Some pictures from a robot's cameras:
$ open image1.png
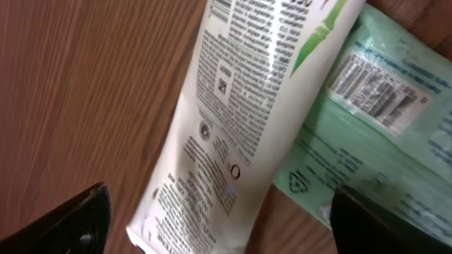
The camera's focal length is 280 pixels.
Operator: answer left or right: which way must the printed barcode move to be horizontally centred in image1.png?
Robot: left
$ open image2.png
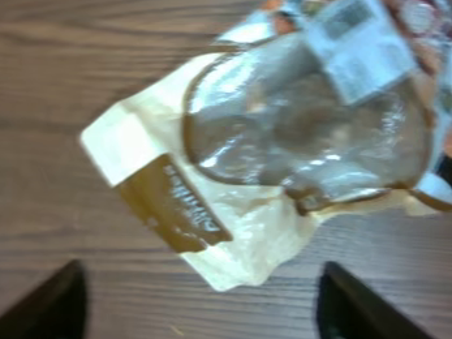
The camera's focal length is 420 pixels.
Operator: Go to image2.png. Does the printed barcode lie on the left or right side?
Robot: right
